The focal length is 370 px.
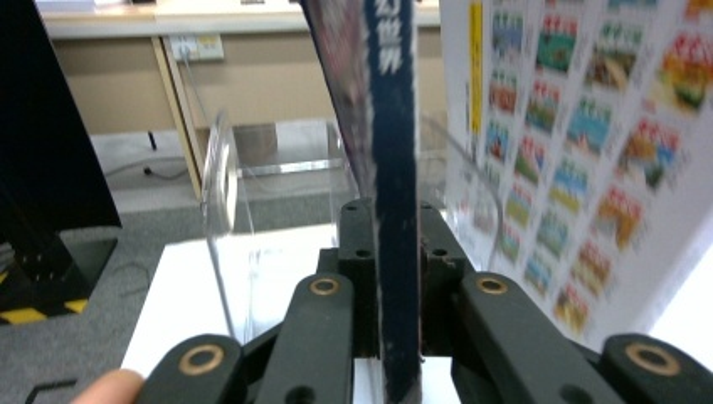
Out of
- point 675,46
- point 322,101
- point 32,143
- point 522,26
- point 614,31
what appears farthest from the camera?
point 322,101

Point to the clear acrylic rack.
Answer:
(253,219)

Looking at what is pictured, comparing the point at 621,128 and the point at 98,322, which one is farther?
the point at 98,322

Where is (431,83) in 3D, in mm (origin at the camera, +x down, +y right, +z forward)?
(-492, 313, 1506)

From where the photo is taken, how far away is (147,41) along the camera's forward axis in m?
1.243

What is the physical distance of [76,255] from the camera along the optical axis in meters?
1.290

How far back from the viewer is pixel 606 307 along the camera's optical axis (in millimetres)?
202

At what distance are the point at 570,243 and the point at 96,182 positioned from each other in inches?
51.37

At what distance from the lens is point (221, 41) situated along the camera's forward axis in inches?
50.77

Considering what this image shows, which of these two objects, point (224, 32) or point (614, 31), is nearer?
point (614, 31)

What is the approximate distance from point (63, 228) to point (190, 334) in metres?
1.237

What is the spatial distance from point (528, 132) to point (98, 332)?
1.248m

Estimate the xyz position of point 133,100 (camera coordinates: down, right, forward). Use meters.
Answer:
(-0.381, -0.827, 1.348)

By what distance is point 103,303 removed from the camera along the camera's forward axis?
112.8cm

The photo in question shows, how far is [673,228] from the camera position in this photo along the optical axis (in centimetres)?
16.4

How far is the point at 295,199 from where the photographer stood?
63.86 inches

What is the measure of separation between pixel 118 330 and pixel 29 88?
0.697 meters

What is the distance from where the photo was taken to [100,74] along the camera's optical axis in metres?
1.278
